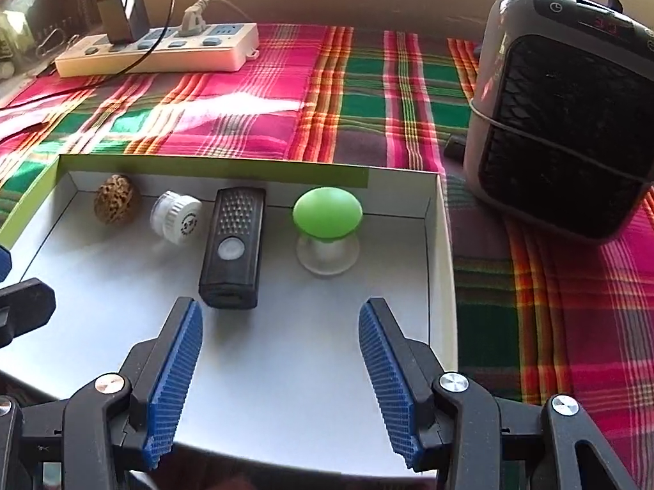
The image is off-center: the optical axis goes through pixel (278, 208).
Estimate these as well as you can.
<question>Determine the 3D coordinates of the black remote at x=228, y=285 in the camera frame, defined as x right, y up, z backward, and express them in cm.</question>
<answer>(-2.2, -3.4, -17.1)</answer>
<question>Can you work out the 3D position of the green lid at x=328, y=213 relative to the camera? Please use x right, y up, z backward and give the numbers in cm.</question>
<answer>(2.4, -0.3, -18.2)</answer>
